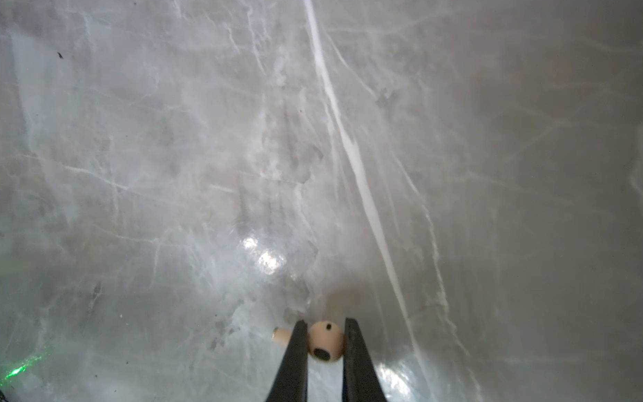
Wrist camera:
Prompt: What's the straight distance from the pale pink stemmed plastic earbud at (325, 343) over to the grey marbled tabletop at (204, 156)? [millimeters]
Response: 99 mm.

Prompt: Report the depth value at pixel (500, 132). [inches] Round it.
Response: 4 in.

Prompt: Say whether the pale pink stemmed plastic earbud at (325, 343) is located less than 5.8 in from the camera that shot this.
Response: Yes.

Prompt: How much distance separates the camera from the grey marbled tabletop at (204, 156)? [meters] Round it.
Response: 0.12 m.

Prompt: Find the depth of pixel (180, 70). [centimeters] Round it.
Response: 12 cm.

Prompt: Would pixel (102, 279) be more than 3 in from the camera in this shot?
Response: Yes.

